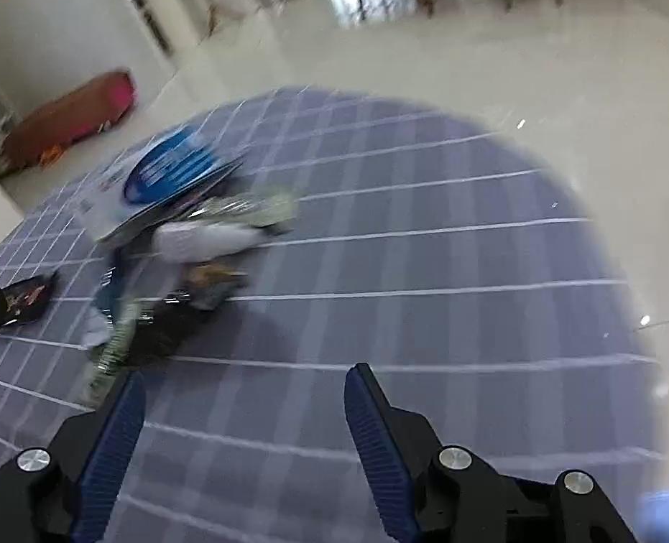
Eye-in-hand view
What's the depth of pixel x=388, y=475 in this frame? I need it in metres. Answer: 0.08 meters
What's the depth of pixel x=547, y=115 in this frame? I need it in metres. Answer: 1.51 meters
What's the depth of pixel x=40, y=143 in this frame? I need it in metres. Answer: 2.99 meters
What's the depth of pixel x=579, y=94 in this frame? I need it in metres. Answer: 1.55 meters
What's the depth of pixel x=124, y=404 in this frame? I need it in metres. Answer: 0.10 meters
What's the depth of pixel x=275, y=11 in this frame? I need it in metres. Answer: 3.85 meters
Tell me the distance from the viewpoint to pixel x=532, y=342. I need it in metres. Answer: 0.18 meters
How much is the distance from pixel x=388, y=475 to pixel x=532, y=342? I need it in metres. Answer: 0.12 meters
